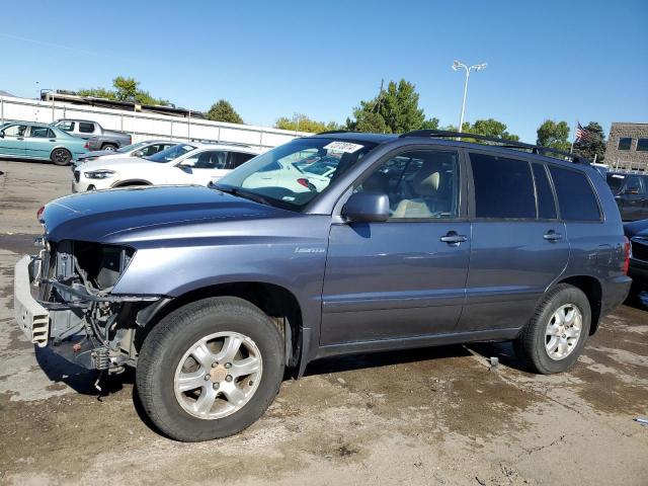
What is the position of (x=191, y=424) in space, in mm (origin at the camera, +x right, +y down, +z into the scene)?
(-743, 1022, 3117)

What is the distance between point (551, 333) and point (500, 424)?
1266 millimetres

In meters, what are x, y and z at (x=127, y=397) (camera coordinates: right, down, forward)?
(-1.29, 1.01, 3.62)

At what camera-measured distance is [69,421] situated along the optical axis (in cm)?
326

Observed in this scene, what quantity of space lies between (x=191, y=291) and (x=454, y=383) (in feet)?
7.90

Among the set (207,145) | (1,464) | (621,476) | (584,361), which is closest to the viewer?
(1,464)

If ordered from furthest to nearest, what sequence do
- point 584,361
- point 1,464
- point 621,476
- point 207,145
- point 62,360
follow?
1. point 207,145
2. point 584,361
3. point 62,360
4. point 621,476
5. point 1,464

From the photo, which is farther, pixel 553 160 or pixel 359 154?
pixel 553 160

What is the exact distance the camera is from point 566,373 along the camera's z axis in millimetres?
4930

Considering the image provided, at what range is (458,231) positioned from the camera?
3.92 meters

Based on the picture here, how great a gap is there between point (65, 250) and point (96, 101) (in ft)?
148

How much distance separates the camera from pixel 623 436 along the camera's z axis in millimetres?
3809

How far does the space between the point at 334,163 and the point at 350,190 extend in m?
0.37

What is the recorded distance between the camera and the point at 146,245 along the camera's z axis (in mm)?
2885

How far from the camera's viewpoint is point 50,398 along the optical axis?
138 inches

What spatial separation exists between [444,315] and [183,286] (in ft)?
6.31

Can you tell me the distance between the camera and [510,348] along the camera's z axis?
18.0ft

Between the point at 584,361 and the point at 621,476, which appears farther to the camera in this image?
the point at 584,361

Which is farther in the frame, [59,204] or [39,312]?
[59,204]

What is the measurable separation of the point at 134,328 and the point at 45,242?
863 millimetres

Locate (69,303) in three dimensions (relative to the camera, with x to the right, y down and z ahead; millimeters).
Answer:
(-1368, 324, 2979)

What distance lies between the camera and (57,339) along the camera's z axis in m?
3.02

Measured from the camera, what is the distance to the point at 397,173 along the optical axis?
384 centimetres
